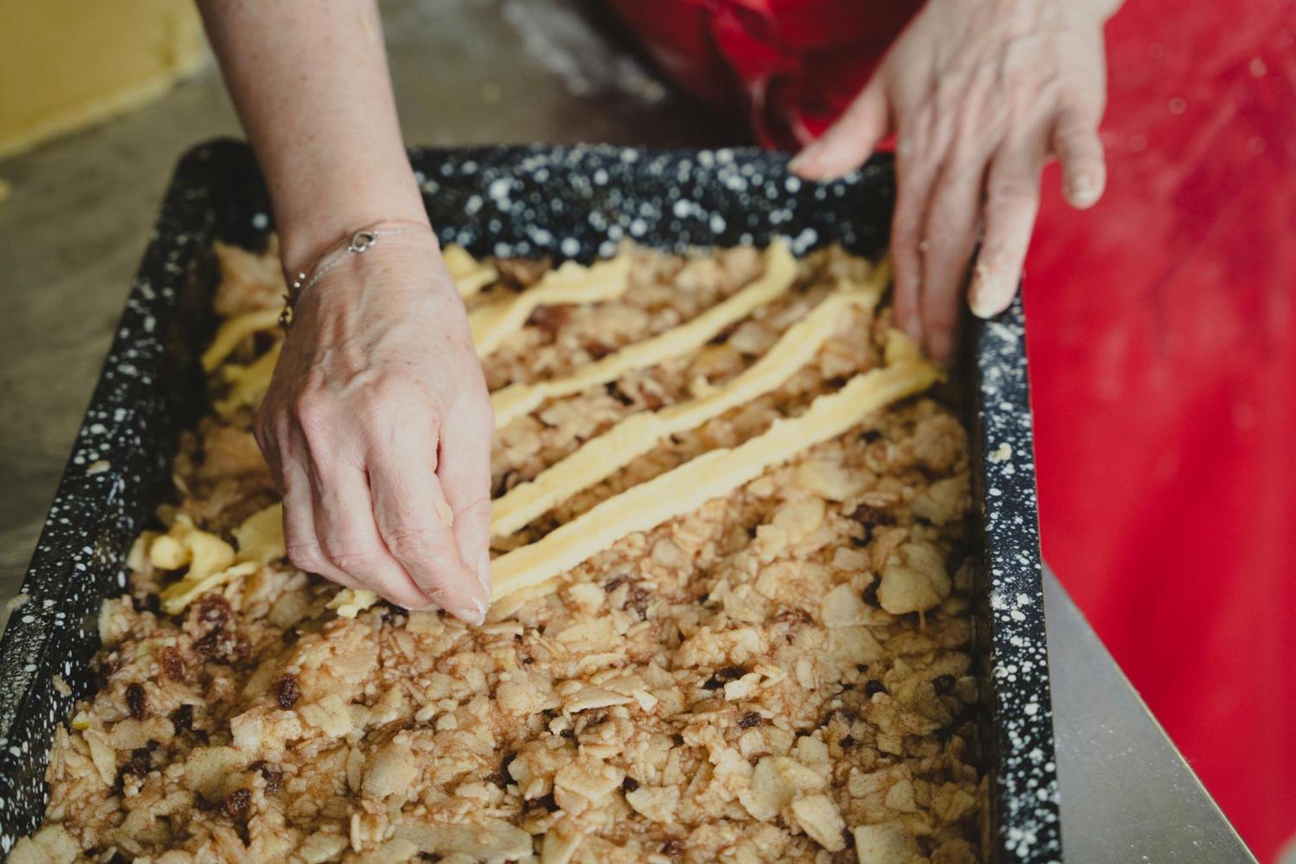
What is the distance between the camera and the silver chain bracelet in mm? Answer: 561
